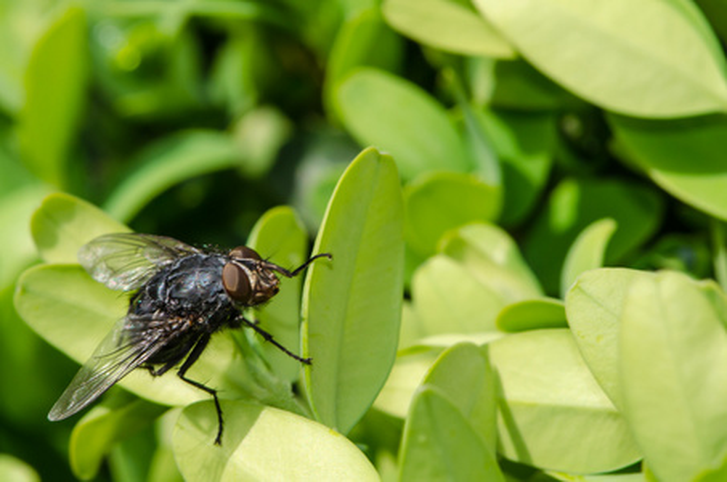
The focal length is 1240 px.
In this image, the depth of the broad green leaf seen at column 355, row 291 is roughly 6 cm.
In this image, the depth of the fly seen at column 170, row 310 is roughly 8 cm.
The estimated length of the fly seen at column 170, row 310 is 2 cm.
